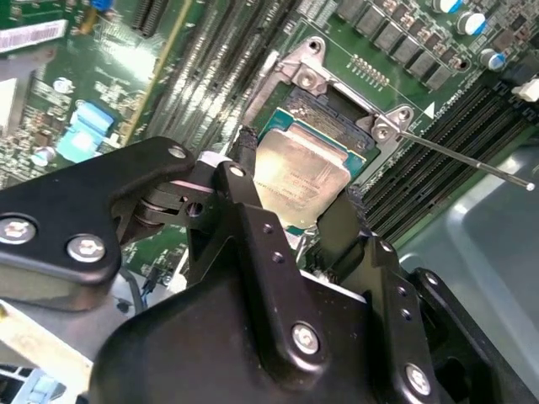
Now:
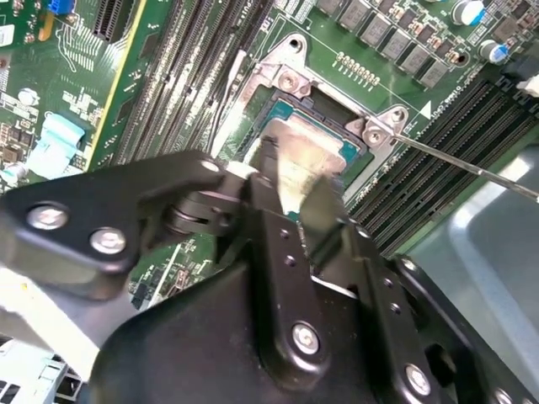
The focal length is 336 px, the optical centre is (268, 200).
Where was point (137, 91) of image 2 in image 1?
[167, 83]
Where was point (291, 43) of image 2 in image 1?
[311, 45]
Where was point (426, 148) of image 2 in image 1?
[430, 144]
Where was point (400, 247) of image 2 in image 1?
[400, 238]
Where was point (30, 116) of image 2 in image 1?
[63, 104]
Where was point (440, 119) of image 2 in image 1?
[441, 119]
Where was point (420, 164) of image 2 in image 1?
[422, 160]
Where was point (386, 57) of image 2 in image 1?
[396, 61]
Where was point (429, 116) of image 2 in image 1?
[432, 116]
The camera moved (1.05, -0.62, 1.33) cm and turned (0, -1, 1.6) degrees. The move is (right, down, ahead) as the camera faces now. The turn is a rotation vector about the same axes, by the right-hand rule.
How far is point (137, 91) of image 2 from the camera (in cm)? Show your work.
In image 1: (167, 83)
Lens distortion: small
With the camera's turn undone = (167, 83) rotated by (0, 1, -1.6) degrees = (170, 86)
Parallax in x = 170 − 137 = 33 px
Pixels from centre = 170 − 268 = -98 px
Depth = (focal length × move right − pixels from centre × move ahead) ÷ parallax = (336 × 1.05 − (-98) × 1.33) ÷ 33 = (352.8 − (-130.34)) ÷ 33 = 483.14 ÷ 33 = 14.6 cm
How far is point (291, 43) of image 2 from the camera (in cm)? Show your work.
In image 1: (311, 45)
Lens distortion: small
With the camera's turn undone = (311, 45) rotated by (0, 1, -1.6) degrees = (313, 43)
Parallax in x = 313 − 291 = 22 px
Pixels from centre = 313 − 268 = 45 px
Depth = (focal length × move right − pixels from centre × move ahead) ÷ parallax = (336 × 1.05 − 45 × 1.33) ÷ 22 = (352.8 − 59.85) ÷ 22 = 292.95 ÷ 22 = 13.3 cm
